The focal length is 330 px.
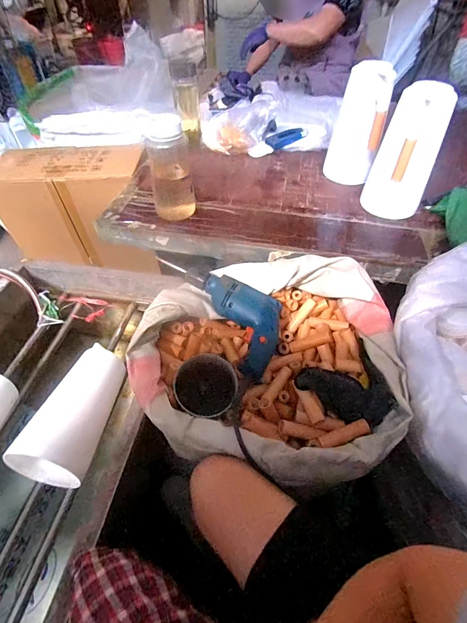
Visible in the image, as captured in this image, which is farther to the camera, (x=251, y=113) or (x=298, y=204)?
(x=251, y=113)

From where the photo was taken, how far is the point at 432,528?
0.669m

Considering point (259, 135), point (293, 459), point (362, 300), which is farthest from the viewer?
point (259, 135)

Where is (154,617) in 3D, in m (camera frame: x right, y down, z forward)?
(-0.090, 0.347, 0.377)

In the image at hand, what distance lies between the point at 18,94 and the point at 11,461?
3.867 feet

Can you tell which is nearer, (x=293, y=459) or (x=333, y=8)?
(x=293, y=459)

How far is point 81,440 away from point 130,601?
0.262 meters

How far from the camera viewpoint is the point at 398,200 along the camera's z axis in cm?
76.3

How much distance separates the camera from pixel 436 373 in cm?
51.9

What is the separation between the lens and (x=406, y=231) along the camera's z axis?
2.438 feet

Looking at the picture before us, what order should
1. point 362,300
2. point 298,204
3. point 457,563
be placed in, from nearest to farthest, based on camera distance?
point 457,563 < point 362,300 < point 298,204

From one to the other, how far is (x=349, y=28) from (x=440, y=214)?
4.143 feet

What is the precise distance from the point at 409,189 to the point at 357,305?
0.329 metres

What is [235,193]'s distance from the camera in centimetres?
84.2

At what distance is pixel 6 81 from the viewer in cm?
106.5

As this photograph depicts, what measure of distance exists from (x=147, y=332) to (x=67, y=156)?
702 mm

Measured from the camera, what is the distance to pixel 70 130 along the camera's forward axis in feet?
3.476

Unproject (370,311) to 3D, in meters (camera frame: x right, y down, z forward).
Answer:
(0.253, 0.000, 0.612)

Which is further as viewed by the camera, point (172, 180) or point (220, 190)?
point (220, 190)

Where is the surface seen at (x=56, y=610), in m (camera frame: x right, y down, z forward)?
(-0.226, 0.381, 0.424)

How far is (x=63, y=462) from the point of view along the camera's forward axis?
1.761 feet

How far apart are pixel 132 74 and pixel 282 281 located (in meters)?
1.227

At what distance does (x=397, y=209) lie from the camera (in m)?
0.775
